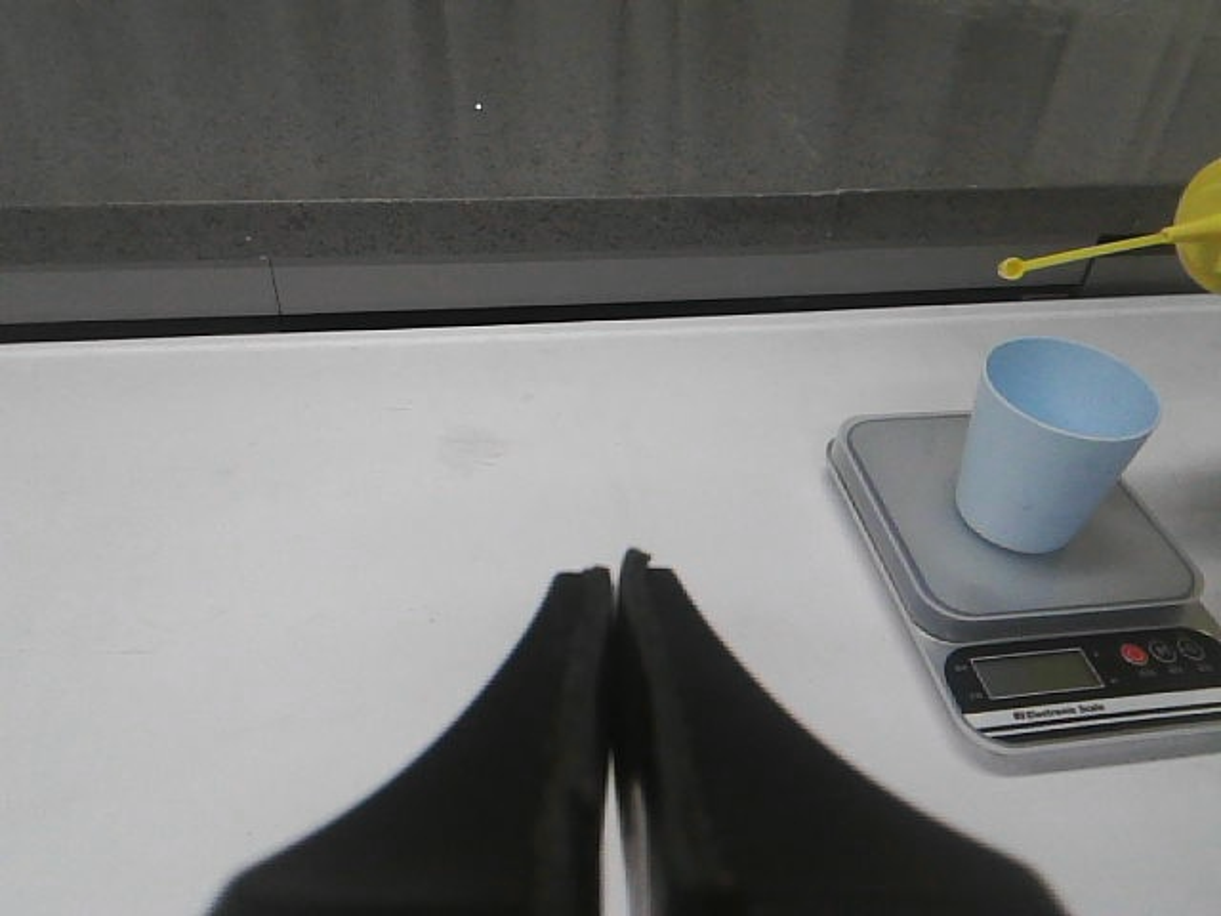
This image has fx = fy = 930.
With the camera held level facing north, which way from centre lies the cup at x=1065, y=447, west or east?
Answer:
east
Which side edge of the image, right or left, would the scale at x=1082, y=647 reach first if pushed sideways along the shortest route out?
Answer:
right
